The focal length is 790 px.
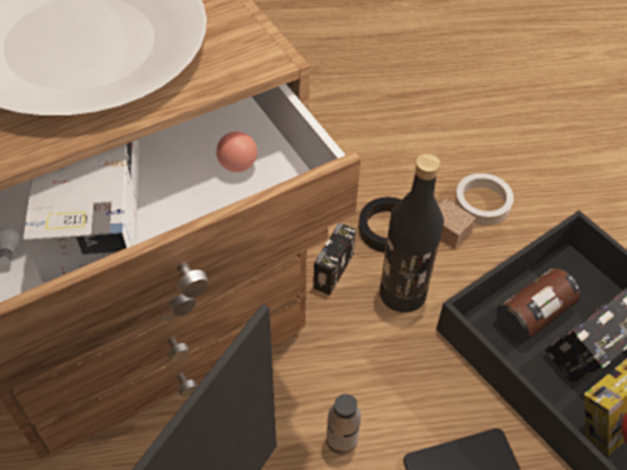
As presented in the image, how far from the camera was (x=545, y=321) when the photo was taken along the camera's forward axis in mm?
1164

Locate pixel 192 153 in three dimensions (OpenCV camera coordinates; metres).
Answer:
(-0.130, -0.088, 0.866)

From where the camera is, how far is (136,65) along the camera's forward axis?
80.1 cm

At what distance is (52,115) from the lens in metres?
0.761

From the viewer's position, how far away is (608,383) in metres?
1.051

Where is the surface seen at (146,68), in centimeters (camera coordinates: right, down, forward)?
(-16.3, -16.4, 79.4)

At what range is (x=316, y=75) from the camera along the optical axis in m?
1.562

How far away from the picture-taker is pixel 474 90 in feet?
5.065

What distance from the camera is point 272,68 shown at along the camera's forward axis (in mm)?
809

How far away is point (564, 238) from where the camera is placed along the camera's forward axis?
1289 millimetres

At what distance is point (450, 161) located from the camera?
142.7 cm

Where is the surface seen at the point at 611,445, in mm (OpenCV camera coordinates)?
(410, 289, 1061)
